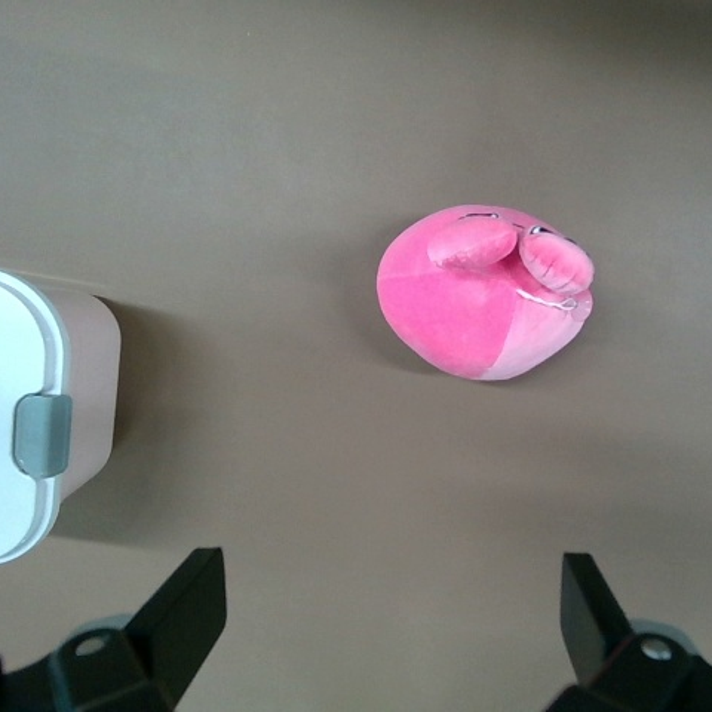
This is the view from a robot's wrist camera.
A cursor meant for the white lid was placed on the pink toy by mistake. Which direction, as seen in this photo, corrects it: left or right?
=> Left.
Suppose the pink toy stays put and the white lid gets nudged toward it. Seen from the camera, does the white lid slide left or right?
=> Right.
